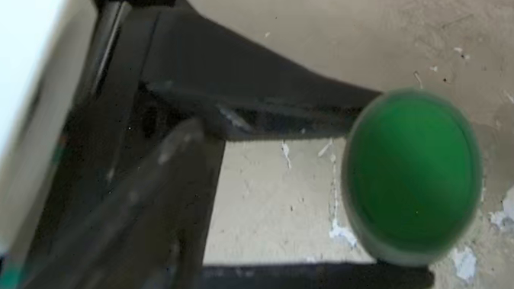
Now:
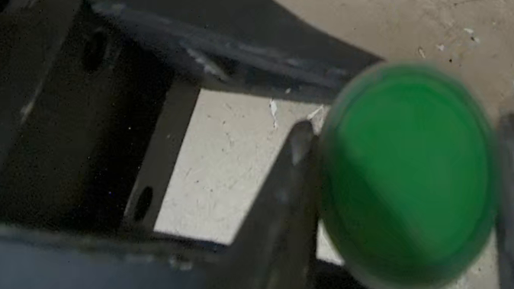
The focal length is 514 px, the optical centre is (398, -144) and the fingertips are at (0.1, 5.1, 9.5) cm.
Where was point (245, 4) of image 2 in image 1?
[261, 63]
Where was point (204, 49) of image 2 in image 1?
[235, 107]
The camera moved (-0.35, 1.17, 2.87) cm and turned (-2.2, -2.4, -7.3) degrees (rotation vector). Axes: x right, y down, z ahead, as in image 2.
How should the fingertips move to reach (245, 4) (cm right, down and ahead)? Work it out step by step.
Match in image 1: (261, 63)
Lens distortion: small, but non-square pixels can throw off triangulation
Depth by eye ≈ 11.4 cm
Right of the camera ≈ -3.4 cm
Down from the camera ≈ 3.1 cm
From the fingertips = (right, down, depth) - fingertips = (-3.4, 3.1, 11.4) - (0.1, 5.1, 9.5) = (-3.5, -2.0, 1.9) cm
If I closed now, would that point be between the fingertips? no
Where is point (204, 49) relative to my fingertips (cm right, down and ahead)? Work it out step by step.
Match in image 1: (235, 107)
Lens distortion: small, but non-square pixels can throw off triangulation
Depth by eye ≈ 11.1 cm
Right of the camera ≈ -4.2 cm
Down from the camera ≈ 3.9 cm
From the fingertips = (right, down, depth) - fingertips = (-4.2, 3.9, 11.1) - (0.1, 5.1, 9.5) = (-4.3, -1.2, 1.6) cm
If I closed now, would that point be between the fingertips? no
